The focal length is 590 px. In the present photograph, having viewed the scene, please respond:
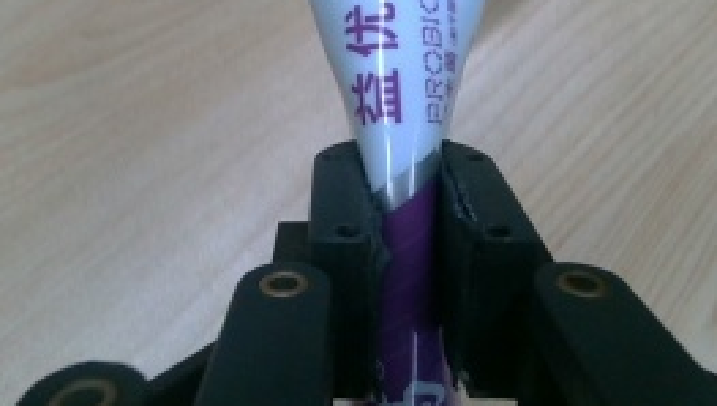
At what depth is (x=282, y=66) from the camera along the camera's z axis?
220 mm

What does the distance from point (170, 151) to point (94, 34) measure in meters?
0.056

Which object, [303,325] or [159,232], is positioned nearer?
[303,325]

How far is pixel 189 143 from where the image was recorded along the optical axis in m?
0.211

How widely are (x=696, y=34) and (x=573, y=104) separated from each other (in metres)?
0.060

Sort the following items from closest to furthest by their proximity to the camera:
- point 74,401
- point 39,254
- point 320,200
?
point 74,401
point 320,200
point 39,254

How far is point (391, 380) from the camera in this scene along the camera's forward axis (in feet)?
0.296

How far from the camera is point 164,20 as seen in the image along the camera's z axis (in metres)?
0.220

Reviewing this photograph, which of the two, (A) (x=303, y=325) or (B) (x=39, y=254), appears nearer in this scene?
(A) (x=303, y=325)

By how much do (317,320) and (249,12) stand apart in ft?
0.599

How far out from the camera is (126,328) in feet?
0.648

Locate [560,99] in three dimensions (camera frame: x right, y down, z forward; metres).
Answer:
(0.076, -0.039, 0.224)

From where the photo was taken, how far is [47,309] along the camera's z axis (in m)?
0.197

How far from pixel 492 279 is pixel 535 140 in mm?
153

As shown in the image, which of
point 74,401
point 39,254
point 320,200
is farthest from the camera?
point 39,254

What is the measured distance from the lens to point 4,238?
7.89 inches

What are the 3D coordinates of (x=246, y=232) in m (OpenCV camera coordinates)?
(-0.039, 0.010, 0.207)

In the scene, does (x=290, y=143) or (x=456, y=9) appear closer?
(x=456, y=9)

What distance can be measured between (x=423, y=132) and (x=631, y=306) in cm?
3.8

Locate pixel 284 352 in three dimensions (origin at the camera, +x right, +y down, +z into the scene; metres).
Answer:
(-0.008, 0.015, 0.062)

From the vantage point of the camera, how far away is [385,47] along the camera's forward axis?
0.291 ft

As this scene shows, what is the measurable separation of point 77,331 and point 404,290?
0.484ft

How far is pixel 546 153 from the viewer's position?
0.722 feet
